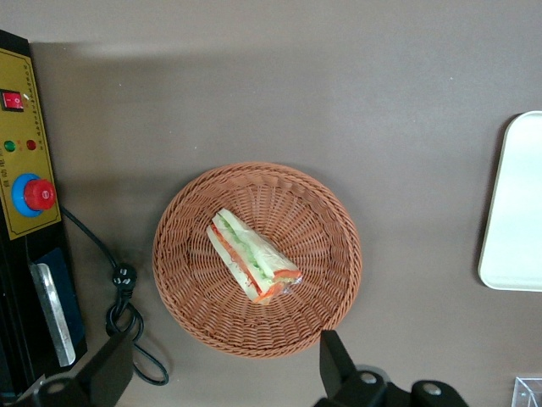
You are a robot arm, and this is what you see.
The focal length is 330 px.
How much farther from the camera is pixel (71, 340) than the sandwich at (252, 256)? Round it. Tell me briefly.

My estimate is 8 cm.

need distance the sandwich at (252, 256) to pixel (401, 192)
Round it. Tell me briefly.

24 cm or so.

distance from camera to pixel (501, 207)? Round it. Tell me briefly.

Pixel (501, 207) sits about 48 cm away.

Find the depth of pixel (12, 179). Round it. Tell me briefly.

Approximately 41 cm.

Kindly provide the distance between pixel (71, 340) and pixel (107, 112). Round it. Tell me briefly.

Around 34 cm.

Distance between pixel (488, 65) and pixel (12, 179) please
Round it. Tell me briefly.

That's roughly 64 cm.

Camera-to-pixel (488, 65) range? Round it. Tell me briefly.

45 cm or so.

